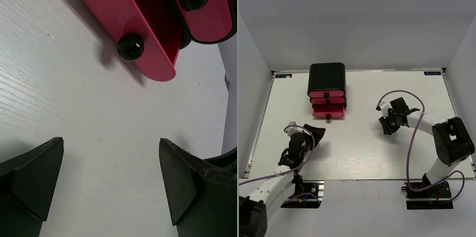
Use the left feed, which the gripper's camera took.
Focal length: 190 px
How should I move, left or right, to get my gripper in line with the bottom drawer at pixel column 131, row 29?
right
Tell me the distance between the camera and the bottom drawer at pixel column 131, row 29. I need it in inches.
8.3 inches
